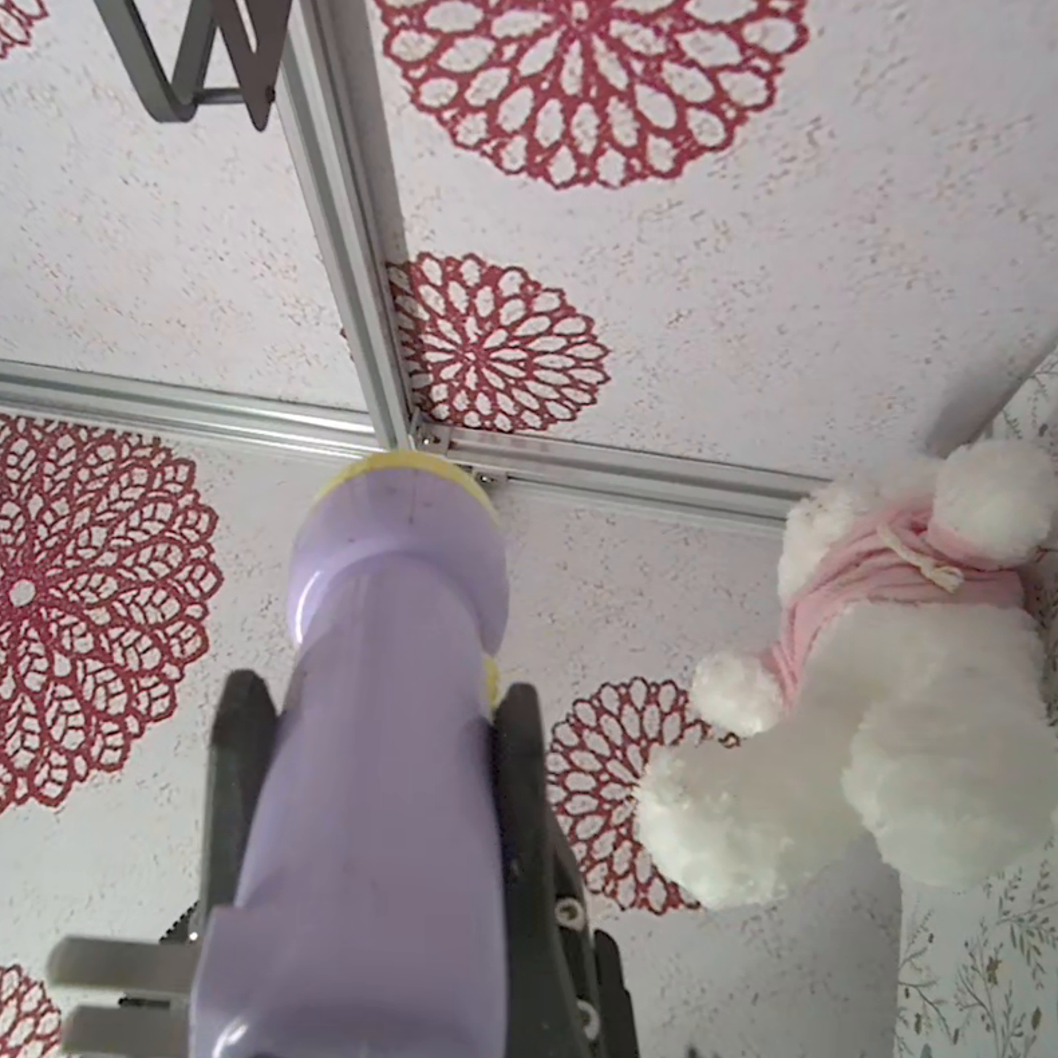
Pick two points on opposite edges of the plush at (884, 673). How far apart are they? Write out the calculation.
Actual span: about 18.8 cm
Opposite edges: (695, 673), (1038, 673)
Span in pixels = 1038 - 695 = 343 px
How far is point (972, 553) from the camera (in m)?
0.444
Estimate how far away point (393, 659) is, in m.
0.139
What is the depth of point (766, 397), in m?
0.652
